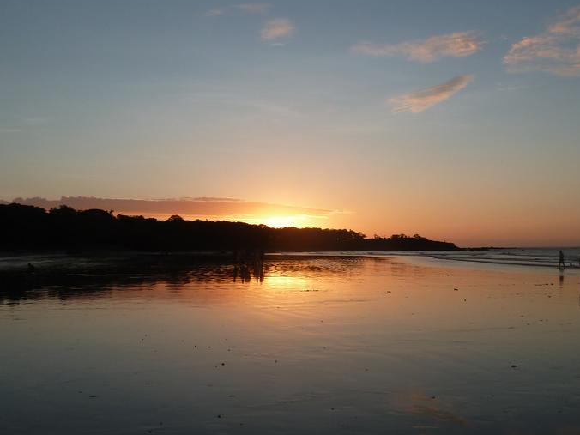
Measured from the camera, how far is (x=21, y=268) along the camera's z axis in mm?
60375

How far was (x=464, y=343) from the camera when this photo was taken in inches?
605

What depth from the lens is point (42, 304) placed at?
25815 millimetres

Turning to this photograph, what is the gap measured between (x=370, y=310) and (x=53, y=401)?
14620 millimetres

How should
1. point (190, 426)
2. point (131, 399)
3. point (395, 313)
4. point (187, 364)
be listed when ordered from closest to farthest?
point (190, 426) < point (131, 399) < point (187, 364) < point (395, 313)

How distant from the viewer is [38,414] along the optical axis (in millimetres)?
9728

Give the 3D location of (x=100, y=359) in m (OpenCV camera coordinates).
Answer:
(-4.65, 3.52, 14.09)

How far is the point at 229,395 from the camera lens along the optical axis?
34.7 feet

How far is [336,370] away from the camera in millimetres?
12439

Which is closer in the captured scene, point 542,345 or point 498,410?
point 498,410

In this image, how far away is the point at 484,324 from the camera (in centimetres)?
1861

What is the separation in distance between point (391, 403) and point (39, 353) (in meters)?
9.52

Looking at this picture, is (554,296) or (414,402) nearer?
(414,402)

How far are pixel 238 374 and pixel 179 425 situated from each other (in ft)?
10.8

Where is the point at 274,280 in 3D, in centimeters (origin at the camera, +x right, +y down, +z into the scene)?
(-114, 477, 4218)

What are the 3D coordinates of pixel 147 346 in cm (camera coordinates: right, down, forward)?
(-390, 356, 1558)

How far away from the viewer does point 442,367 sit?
12552mm

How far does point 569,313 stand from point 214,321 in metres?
13.8

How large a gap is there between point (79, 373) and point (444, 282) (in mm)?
29577

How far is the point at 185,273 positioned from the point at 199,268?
1159 centimetres

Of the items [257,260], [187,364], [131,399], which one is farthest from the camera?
[257,260]

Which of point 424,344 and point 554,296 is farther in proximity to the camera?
point 554,296

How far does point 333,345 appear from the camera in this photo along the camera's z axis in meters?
15.4
